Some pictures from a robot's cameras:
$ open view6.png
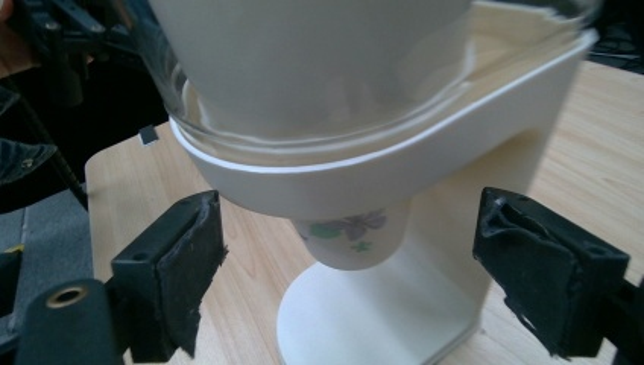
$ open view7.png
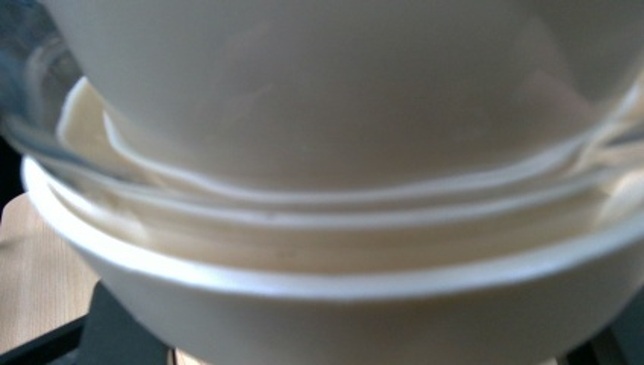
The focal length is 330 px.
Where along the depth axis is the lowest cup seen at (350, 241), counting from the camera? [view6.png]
0.128 metres

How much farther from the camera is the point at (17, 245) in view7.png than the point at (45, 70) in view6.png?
0.049 metres

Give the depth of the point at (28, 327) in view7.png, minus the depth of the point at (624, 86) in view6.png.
-0.134 metres

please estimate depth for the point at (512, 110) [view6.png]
0.084 metres

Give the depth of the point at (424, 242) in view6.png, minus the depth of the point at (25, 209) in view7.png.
-0.138 metres

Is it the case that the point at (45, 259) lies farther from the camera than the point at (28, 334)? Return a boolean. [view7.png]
True

